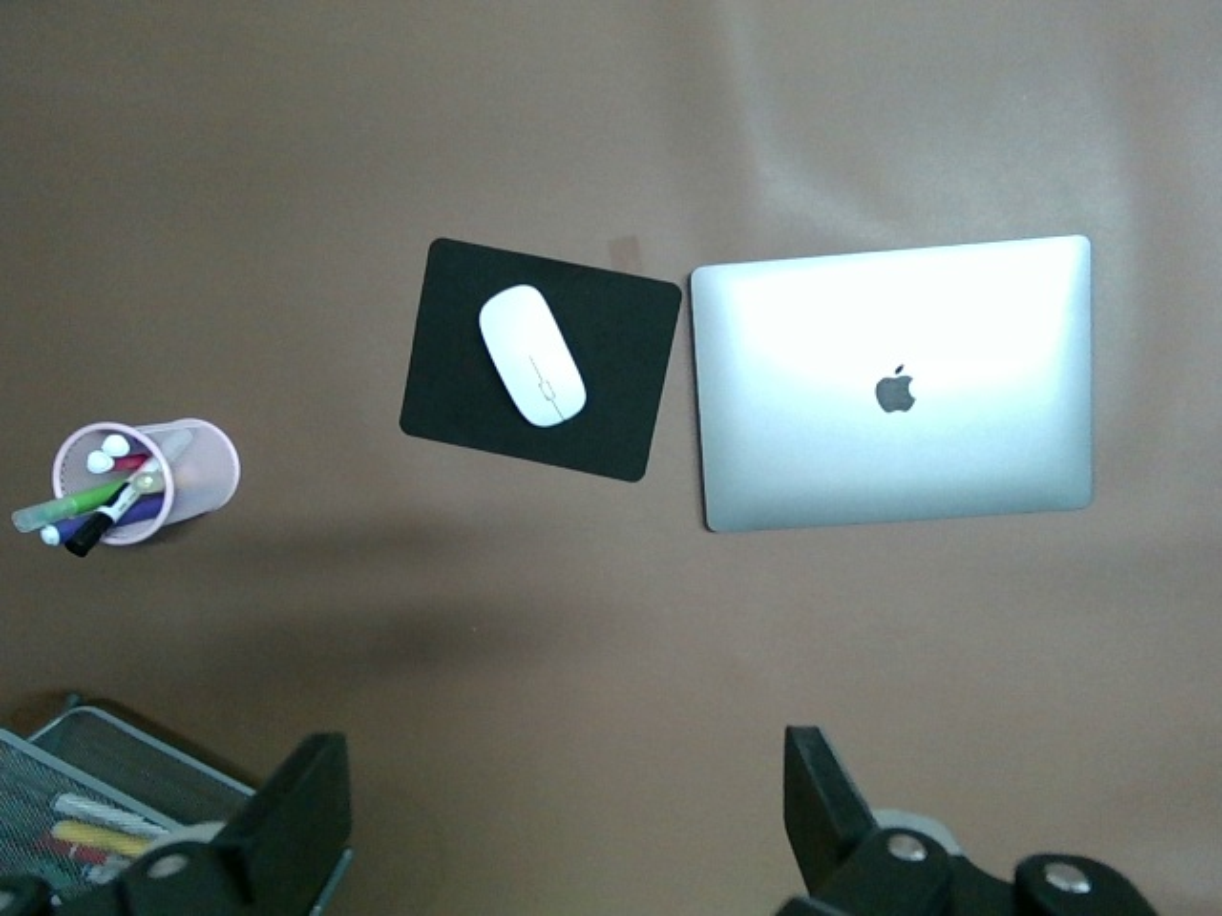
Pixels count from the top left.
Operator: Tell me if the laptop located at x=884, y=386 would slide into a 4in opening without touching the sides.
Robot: No.
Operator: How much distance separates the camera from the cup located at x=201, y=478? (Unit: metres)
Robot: 0.583m.
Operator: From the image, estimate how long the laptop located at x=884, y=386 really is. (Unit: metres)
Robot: 0.301m.
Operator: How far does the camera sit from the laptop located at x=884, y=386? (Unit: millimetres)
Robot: 576mm.
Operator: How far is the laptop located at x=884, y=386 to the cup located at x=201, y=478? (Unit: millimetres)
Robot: 543mm.
